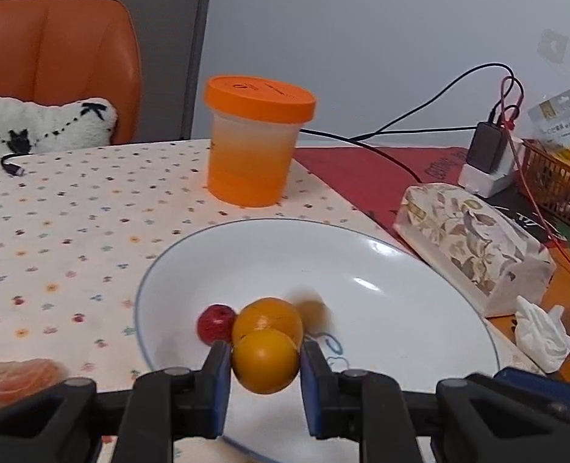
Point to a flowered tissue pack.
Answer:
(474, 246)

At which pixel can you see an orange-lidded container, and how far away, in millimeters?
[258, 143], 395 millimeters

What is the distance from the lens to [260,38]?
1.405m

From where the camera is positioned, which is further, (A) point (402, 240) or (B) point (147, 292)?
(A) point (402, 240)

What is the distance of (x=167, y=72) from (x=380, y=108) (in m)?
1.007

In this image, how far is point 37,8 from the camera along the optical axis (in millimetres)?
754

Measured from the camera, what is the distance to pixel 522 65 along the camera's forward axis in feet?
2.431

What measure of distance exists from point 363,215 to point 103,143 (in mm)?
518

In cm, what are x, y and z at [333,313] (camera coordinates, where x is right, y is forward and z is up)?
(3.3, 29.8, -5.4)

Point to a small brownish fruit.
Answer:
[313, 315]

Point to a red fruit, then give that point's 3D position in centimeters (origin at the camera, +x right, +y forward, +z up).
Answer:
(215, 323), at (-3.8, 24.3, -5.0)

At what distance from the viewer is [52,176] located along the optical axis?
0.407 meters

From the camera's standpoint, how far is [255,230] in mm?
317

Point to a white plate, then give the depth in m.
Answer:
[334, 258], 0.324 m

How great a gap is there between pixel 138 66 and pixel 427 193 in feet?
1.961

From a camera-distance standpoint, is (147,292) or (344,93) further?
(344,93)

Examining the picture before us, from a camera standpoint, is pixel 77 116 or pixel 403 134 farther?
pixel 403 134

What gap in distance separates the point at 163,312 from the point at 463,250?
0.800 ft

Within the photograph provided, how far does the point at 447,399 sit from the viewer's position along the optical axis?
0.299 ft

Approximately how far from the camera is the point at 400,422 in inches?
3.14

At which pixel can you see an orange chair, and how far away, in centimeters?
(35, 63), 77.0 centimeters

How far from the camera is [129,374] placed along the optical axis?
22.8cm

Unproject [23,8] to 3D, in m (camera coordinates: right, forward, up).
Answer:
(-0.533, 0.740, 0.466)
